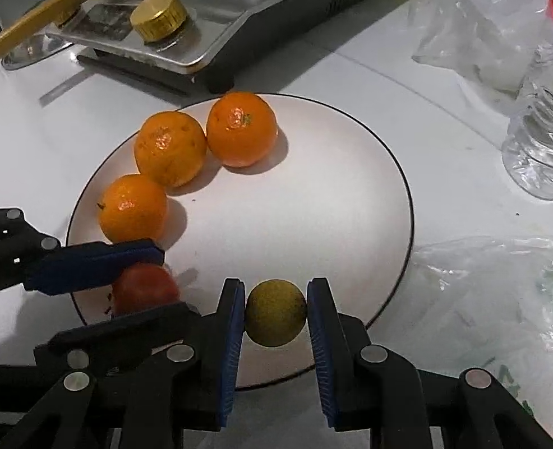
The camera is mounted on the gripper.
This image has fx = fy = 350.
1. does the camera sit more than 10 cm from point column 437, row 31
Yes.
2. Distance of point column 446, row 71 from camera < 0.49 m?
Yes.
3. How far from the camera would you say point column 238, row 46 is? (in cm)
Maybe 23.1 cm.
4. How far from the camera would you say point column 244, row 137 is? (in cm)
Approximately 18.1 cm.
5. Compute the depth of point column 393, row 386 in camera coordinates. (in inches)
I'd say 2.7 in.
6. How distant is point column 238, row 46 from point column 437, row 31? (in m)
approx 0.181 m
